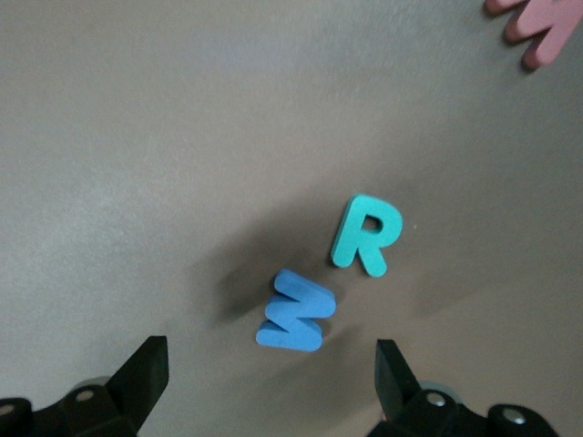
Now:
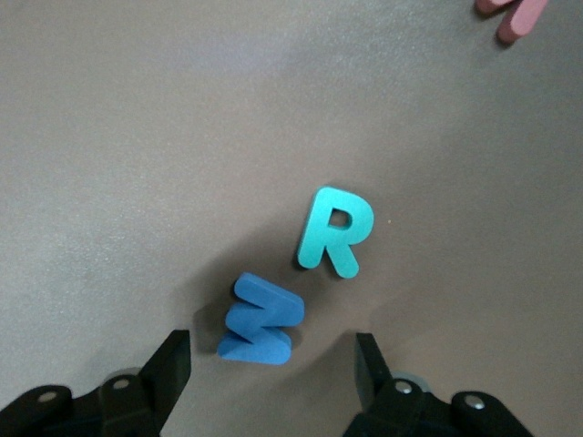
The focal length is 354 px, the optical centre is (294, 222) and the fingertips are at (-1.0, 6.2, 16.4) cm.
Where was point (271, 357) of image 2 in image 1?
[304, 344]
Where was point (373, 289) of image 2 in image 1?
[398, 286]
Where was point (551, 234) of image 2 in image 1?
[562, 241]
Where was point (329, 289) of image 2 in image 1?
[359, 286]
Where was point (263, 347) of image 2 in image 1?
[297, 335]
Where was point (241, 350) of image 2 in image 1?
[278, 337]
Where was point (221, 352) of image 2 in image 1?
[259, 339]
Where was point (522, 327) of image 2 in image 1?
[531, 326]
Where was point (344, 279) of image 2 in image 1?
[373, 277]
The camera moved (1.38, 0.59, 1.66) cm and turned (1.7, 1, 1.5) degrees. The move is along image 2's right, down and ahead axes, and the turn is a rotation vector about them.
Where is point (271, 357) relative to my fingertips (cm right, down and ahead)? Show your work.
In image 1: (304, 344)
Lens distortion: small
Without the rotation = (304, 344) rotated by (-1.7, -1, -1.5) degrees = (301, 356)
Disparity in x = 301 − 271 = 30 px
Pixels from centre = 301 − 294 = 7 px
Depth = (focal length × move right − pixels from centre × move ahead) ÷ disparity = (354 × 1.38 − 7 × 1.66) ÷ 30 = (488.52 − 11.62) ÷ 30 = 476.9 ÷ 30 = 15.9 cm
Right of the camera = (x − centre x) × depth ÷ focal length = (271 − 294) × 15.9 ÷ 354 = -1.0 cm
Down from the camera = (y − centre y) × depth ÷ focal length = (357 − 222) × 15.9 ÷ 354 = 6.1 cm
Offset = (right, down, depth) − fingertips = (-1.0, 6.1, 15.9) − (-1.0, 6.2, 16.4) = (0.0, -0.1, -0.5) cm
Between the fingers? yes
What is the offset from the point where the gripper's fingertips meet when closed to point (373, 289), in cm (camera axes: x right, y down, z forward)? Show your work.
In image 1: (398, 286)
Lens distortion: small
Without the rotation = (398, 286) rotated by (-1.7, -1, -1.5) degrees = (394, 294)
Disparity in x = 394 − 373 = 21 px
Pixels from centre = 394 − 294 = 100 px
Depth = (focal length × move right − pixels from centre × move ahead) ÷ disparity = (354 × 1.38 − 100 × 1.66) ÷ 21 = (488.52 − 166) ÷ 21 = 322.52 ÷ 21 = 15.4 cm
Right of the camera = (x − centre x) × depth ÷ focal length = (373 − 294) × 15.4 ÷ 354 = 3.4 cm
Down from the camera = (y − centre y) × depth ÷ focal length = (289 − 222) × 15.4 ÷ 354 = 2.9 cm
Offset = (right, down, depth) − fingertips = (3.4, 2.9, 15.4) − (-1.0, 6.2, 16.4) = (4.4, -3.3, -1.0) cm
Between the fingers? no
